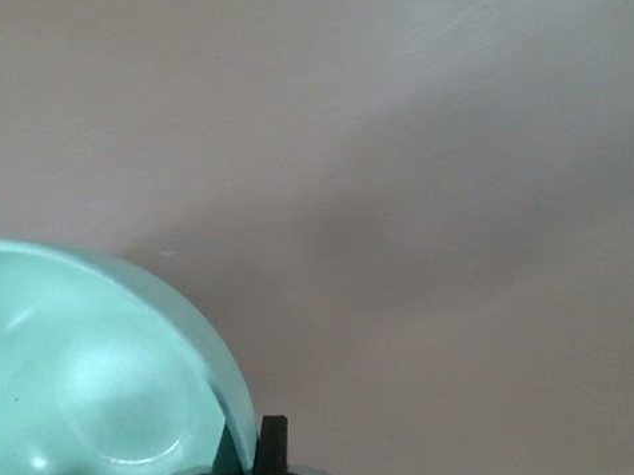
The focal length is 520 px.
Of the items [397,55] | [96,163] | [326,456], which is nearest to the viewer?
[397,55]

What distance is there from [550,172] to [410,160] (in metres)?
0.088

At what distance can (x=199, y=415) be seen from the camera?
0.191 meters

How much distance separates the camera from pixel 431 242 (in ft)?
1.143

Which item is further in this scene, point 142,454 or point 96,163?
point 96,163

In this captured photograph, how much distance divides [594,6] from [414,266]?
0.188m

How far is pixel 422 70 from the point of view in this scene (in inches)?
12.91

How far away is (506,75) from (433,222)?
0.328ft

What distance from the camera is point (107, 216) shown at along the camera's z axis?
35.8 centimetres

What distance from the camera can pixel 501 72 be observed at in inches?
12.83

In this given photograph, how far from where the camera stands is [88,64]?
1.110 ft

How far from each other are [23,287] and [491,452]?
336 mm

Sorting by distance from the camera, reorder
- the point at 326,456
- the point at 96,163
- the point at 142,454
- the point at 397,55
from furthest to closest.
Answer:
the point at 326,456, the point at 96,163, the point at 397,55, the point at 142,454

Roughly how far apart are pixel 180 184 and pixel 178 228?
0.031m

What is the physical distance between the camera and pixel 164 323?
130 mm

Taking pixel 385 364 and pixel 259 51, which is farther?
pixel 385 364

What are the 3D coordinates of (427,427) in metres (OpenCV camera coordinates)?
(0.080, 0.138, 0.374)

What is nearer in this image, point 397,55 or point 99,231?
point 397,55

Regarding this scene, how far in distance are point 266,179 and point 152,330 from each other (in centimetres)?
17.5

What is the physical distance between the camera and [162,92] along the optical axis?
33.9 cm

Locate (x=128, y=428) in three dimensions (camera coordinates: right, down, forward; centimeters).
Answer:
(-7.4, 7.5, 19.5)

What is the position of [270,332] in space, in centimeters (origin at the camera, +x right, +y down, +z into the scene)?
(-3.4, 6.9, 36.9)

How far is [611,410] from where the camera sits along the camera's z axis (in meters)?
0.362
